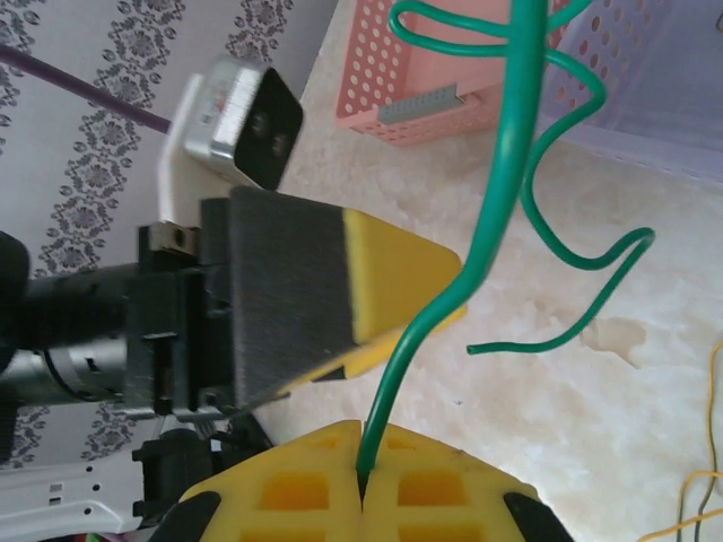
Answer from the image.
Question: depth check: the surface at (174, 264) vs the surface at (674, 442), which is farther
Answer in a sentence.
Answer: Between the surface at (174, 264) and the surface at (674, 442), the one lying at greater depth is the surface at (674, 442).

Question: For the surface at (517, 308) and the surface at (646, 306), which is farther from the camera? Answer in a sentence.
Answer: For the surface at (517, 308) versus the surface at (646, 306), the deeper object is the surface at (517, 308).

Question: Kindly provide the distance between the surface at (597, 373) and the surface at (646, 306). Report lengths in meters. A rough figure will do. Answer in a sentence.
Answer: The 3D distance between the surface at (597, 373) and the surface at (646, 306) comes to 0.05 meters.

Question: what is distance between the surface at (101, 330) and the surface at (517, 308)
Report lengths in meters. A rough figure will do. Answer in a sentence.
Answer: From the surface at (101, 330) to the surface at (517, 308) it is 0.28 meters.

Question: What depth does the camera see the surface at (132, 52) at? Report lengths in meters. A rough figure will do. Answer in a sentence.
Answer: The surface at (132, 52) has a depth from the camera of 0.56 meters.

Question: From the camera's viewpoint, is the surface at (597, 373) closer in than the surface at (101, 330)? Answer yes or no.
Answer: no

